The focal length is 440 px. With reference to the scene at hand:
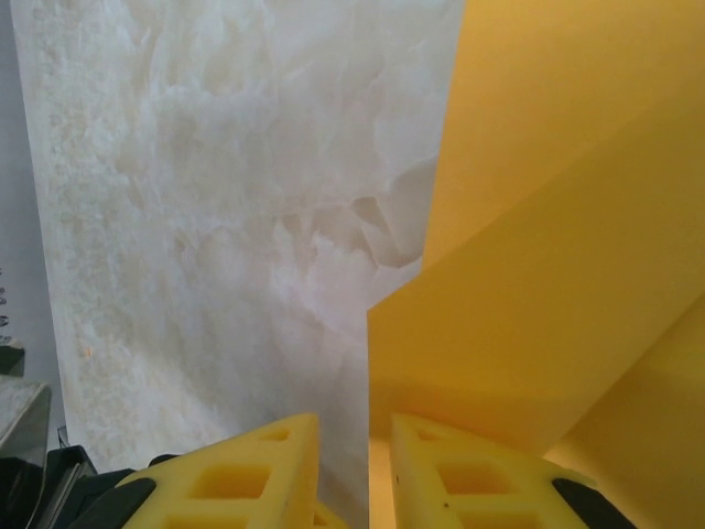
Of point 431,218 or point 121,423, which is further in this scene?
point 121,423

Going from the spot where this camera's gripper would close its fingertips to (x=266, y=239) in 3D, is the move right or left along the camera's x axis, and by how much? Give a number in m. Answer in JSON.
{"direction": "left", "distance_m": 0.033}

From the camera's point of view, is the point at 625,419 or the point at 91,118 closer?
the point at 625,419

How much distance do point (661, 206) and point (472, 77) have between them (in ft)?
0.15

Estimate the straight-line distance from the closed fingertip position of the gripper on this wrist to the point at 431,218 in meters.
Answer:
0.05

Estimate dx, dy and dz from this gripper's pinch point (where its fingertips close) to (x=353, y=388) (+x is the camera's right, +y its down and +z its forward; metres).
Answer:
(-0.001, 0.003, 0.046)

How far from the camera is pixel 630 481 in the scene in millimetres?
82

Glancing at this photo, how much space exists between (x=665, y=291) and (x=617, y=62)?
1.61 inches

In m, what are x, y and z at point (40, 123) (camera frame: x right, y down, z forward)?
(-0.292, -0.136, 0.400)

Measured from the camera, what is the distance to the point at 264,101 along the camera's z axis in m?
0.15

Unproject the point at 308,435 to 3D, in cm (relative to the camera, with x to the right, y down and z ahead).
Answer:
(-0.8, 3.1, 7.9)

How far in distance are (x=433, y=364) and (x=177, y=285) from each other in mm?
172

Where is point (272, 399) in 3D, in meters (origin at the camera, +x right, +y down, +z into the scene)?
(-0.032, 0.052, 0.174)

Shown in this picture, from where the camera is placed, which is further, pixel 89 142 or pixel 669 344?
pixel 89 142

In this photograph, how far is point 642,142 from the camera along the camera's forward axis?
7.3 cm

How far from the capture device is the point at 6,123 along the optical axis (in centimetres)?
46.5

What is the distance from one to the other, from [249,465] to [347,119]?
0.10 metres

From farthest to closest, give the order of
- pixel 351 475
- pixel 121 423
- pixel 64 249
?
pixel 64 249, pixel 121 423, pixel 351 475

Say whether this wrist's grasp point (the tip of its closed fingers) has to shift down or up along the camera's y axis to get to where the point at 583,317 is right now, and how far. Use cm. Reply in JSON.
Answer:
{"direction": "up", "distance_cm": 2.6}

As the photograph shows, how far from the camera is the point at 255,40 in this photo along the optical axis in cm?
15.3

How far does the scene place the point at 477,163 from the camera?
0.311 ft

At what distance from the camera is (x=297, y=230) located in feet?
0.49

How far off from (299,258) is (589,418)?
0.10 m

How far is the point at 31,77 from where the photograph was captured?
0.40m

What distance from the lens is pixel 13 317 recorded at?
497 millimetres

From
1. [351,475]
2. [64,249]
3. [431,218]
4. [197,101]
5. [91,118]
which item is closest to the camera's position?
[431,218]

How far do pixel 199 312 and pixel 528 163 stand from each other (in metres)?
0.17
